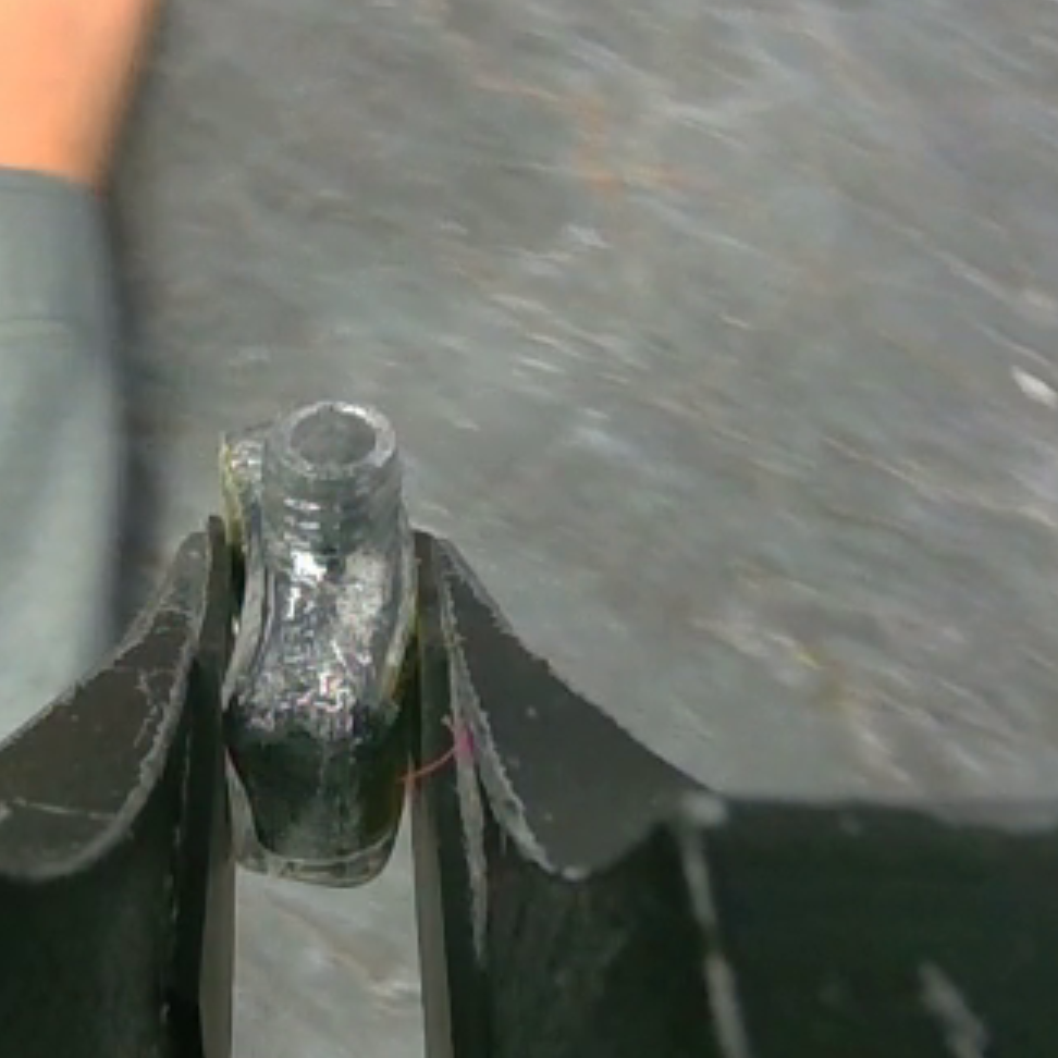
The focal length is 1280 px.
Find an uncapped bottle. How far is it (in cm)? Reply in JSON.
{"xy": [318, 654], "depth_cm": 11.1}
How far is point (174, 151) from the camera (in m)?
0.402
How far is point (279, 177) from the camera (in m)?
0.395
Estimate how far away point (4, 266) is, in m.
0.329
